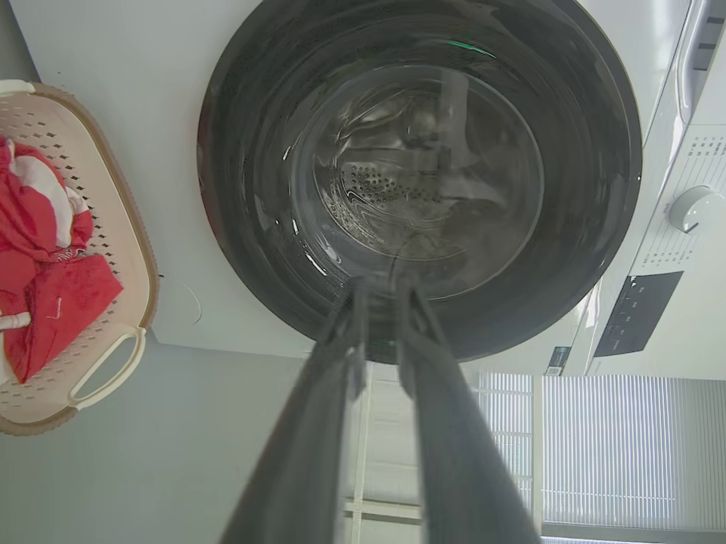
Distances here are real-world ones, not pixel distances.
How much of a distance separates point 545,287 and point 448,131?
9.04 inches

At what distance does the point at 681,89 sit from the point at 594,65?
0.108m

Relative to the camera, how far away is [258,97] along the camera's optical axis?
387mm

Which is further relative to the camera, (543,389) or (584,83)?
(543,389)

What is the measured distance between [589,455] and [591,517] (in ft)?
0.923

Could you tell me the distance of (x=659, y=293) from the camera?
483 mm

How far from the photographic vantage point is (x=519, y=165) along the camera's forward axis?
0.419 metres

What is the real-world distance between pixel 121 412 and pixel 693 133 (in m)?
0.910

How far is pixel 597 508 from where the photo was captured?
1676 millimetres

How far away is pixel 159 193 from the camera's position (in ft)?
1.687

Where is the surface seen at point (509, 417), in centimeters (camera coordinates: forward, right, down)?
(186.1, 74.8, 74.8)

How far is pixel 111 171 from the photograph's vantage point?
1.431 ft

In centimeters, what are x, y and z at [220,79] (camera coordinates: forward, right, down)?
(38.2, -14.5, -19.6)

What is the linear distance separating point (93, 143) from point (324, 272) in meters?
0.297

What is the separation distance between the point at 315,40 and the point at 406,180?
195 mm

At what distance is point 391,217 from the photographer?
0.517 m

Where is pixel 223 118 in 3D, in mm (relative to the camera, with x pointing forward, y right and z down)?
(403, -148, -164)

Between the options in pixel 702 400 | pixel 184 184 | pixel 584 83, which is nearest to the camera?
pixel 584 83

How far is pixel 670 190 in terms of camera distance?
39.3cm

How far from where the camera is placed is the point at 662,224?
42.1cm

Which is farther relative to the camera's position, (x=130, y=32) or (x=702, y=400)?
(x=702, y=400)

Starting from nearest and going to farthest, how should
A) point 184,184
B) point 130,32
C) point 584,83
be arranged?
point 584,83
point 130,32
point 184,184

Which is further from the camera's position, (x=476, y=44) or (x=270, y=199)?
(x=270, y=199)
